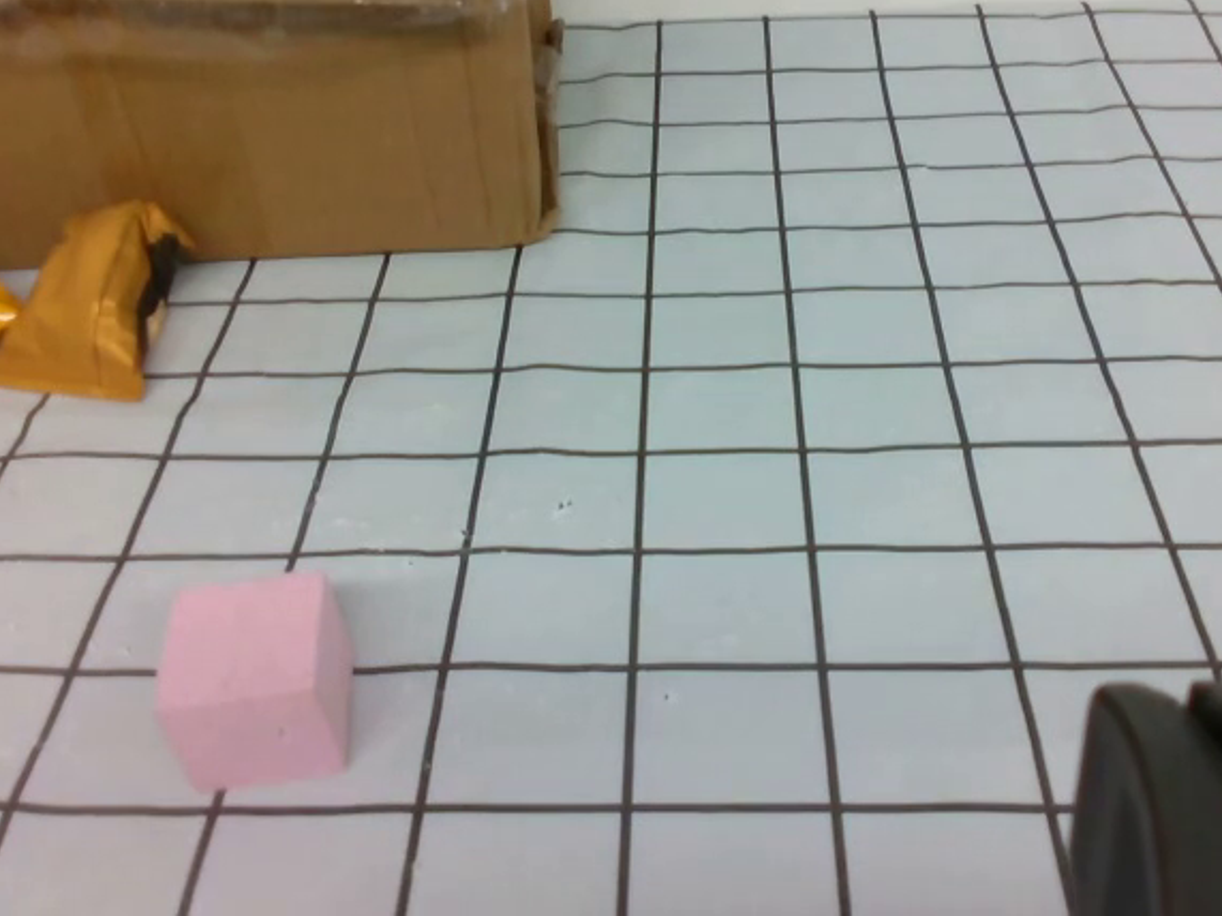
Input: Scanning the photo from its right edge to its left, does the centre come before or after the small yellow packet at (80, 337)?
Output: before
Input: Sliding a ruler held flat across the picture from its bottom edge upward, which of the small yellow packet at (80, 337) or the pink cube at (257, 668) does the ruler reach first?
Output: the pink cube
